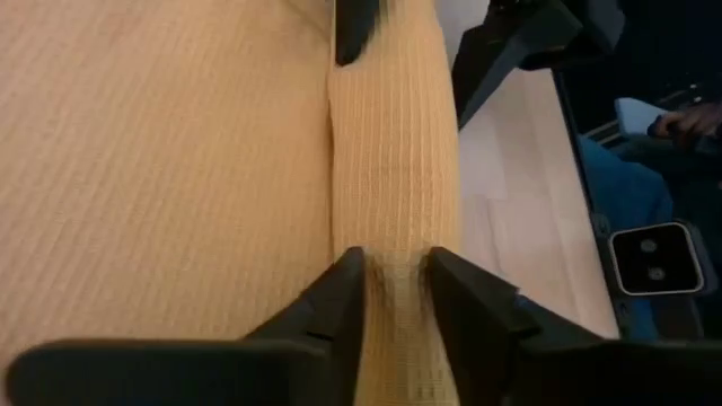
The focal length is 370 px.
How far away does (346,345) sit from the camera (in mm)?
69

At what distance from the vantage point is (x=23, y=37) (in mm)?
118

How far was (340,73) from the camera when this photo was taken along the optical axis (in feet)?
0.49

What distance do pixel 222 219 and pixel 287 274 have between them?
0.03 meters

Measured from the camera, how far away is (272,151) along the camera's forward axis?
0.15 m

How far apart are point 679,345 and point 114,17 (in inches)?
7.13

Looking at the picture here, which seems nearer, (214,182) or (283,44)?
(214,182)

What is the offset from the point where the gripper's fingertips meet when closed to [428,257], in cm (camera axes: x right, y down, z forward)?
(0.9, -0.4, 0.1)

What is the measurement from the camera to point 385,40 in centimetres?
14.3

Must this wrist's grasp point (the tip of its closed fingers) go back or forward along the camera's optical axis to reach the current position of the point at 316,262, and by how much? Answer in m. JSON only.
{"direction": "forward", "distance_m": 0.037}

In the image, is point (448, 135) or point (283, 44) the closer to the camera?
point (448, 135)

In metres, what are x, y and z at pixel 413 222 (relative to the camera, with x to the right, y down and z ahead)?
(0.015, 0.005, 0.114)

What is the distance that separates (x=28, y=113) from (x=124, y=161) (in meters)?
0.03

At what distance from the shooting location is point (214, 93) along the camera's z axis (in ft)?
0.49

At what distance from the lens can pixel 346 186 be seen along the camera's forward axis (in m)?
0.13

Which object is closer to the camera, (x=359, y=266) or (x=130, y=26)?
(x=359, y=266)

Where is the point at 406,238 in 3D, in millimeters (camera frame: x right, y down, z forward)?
(13, 10, 112)

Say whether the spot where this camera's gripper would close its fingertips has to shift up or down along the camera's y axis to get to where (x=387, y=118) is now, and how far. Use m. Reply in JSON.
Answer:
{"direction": "up", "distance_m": 0.050}

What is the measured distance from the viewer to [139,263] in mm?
116

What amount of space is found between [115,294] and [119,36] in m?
0.10

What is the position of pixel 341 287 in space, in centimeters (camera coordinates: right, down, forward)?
(-0.5, 1.7, 7.8)

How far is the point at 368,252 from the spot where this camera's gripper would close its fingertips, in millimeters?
12

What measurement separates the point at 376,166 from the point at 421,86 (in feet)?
0.12

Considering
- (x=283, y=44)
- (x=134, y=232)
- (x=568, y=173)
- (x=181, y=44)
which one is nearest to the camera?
(x=134, y=232)

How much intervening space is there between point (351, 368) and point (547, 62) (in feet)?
0.66

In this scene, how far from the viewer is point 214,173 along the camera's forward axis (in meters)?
0.14

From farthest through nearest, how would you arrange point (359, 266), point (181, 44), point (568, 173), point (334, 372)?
point (568, 173), point (181, 44), point (359, 266), point (334, 372)
